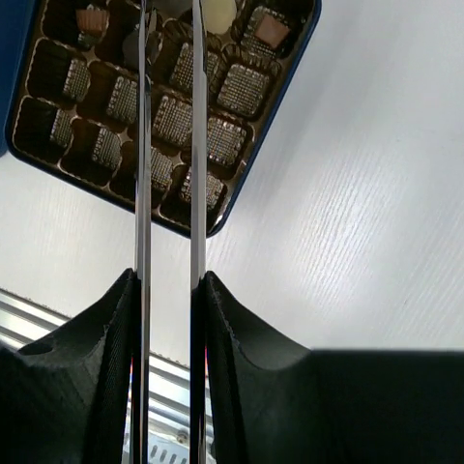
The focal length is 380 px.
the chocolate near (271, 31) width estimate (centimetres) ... 2
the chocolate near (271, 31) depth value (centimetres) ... 25
